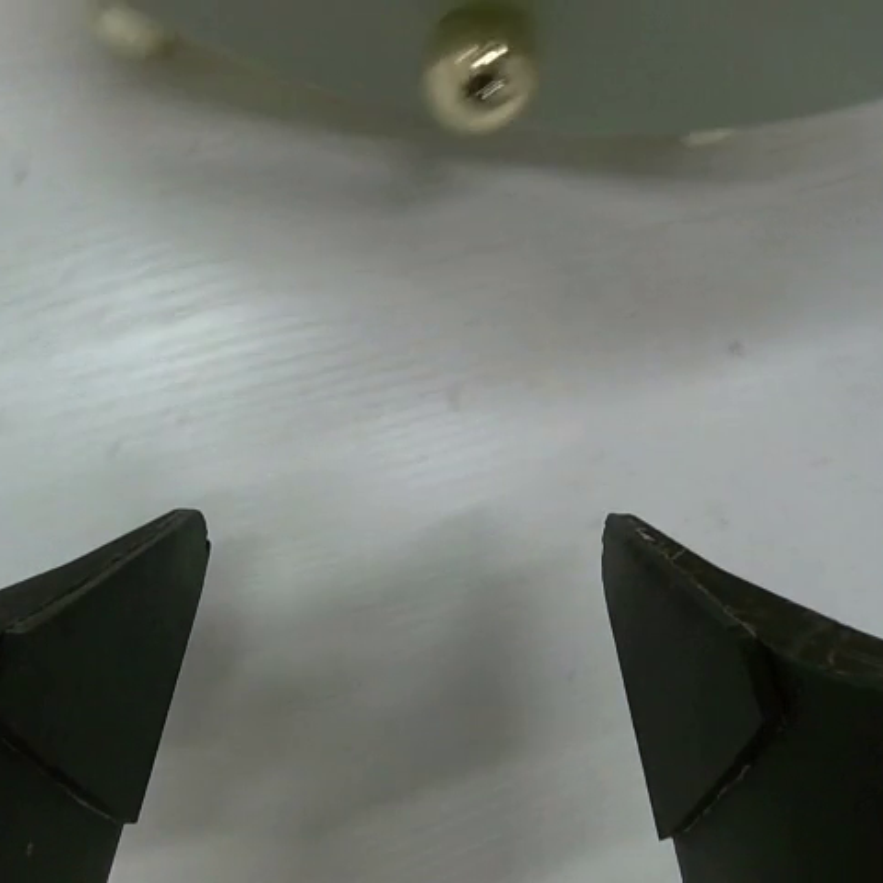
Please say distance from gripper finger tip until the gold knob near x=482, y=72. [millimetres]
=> 90 mm
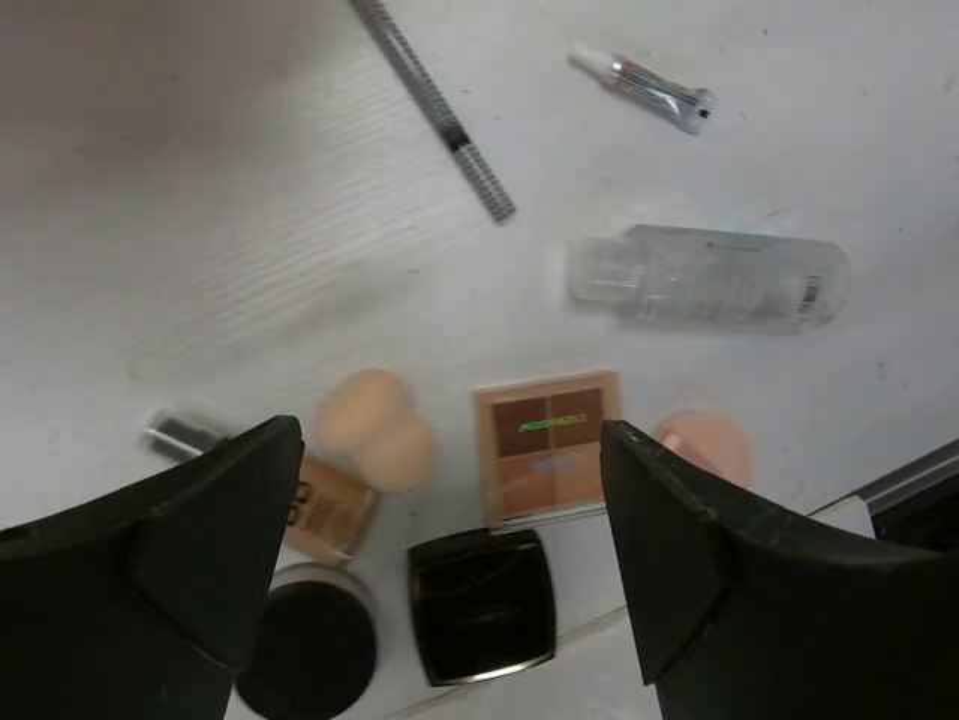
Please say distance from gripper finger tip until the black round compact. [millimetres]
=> 155 mm
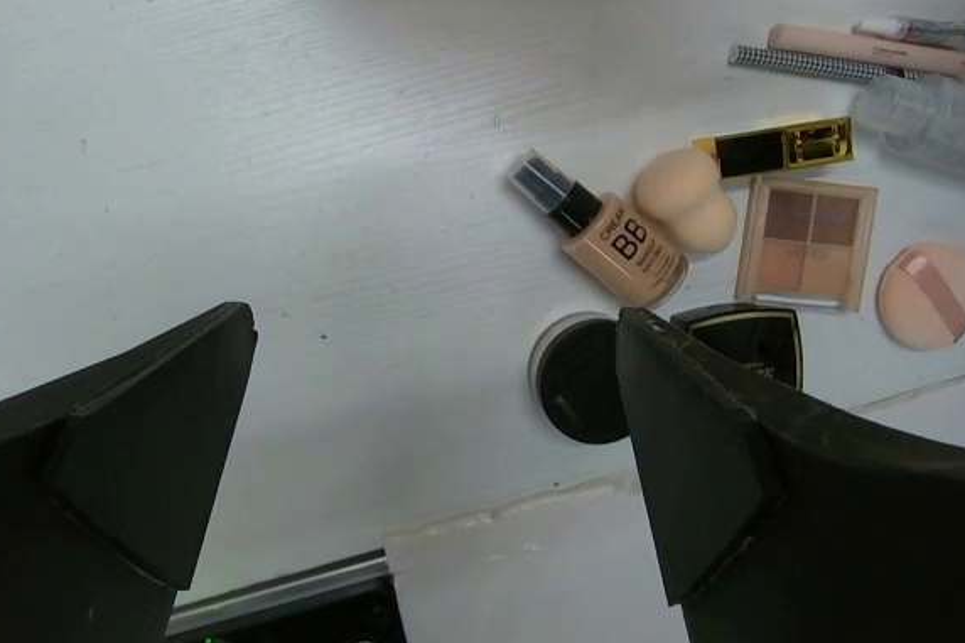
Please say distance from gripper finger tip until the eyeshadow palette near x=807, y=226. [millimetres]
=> 279 mm
